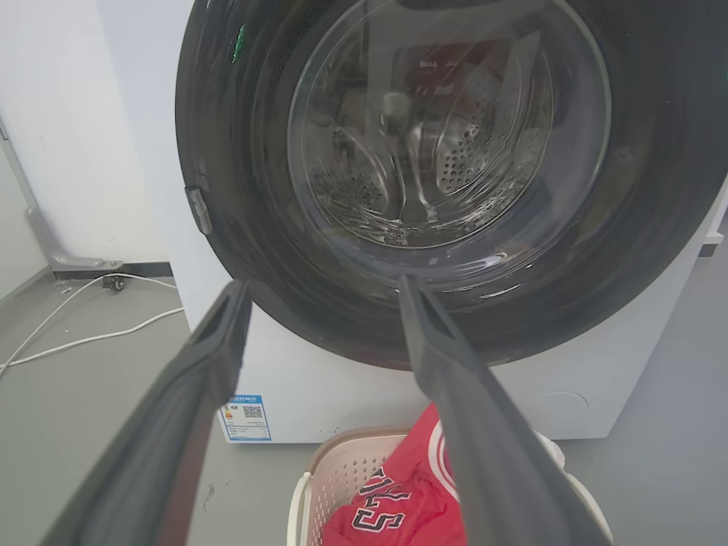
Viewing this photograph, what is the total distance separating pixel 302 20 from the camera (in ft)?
0.965

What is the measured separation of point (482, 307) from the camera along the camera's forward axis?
42.4cm

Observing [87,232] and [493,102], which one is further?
[87,232]

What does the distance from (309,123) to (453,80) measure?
14.7cm

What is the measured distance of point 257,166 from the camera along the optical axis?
35.2cm

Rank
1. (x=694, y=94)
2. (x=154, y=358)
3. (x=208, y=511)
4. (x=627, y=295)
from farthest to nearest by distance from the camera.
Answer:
1. (x=154, y=358)
2. (x=208, y=511)
3. (x=627, y=295)
4. (x=694, y=94)

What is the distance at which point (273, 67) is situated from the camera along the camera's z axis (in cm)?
31.1

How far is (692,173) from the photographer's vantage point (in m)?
0.334

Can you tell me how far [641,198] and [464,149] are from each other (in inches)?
6.81

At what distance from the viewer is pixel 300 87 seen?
337mm

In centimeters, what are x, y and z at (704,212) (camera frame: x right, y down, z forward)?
(31.4, -5.6, 34.8)

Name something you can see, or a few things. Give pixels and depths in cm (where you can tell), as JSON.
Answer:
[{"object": "small grey catch", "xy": [199, 211], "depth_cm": 34.9}, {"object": "door", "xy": [452, 152]}]

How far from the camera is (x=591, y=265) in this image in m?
0.392

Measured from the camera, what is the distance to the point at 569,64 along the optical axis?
0.330 metres

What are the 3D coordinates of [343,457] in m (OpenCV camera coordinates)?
(-0.028, 0.238, 0.482)

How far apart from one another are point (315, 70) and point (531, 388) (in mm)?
487

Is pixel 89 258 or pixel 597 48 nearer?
pixel 597 48

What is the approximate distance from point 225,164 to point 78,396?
0.708 meters
